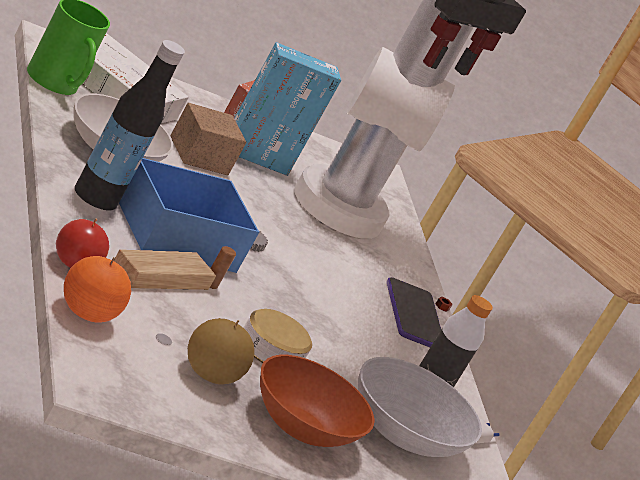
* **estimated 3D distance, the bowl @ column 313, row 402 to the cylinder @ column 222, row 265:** 23 centimeters
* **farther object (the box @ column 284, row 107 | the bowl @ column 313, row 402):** the box
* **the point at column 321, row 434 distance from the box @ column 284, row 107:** 72 centimeters
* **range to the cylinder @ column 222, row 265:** 293 centimeters
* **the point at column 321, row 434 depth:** 269 centimeters
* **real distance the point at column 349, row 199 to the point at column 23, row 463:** 70 centimeters
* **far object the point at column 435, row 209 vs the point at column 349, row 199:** the point at column 435, row 209
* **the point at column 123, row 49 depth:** 333 centimeters
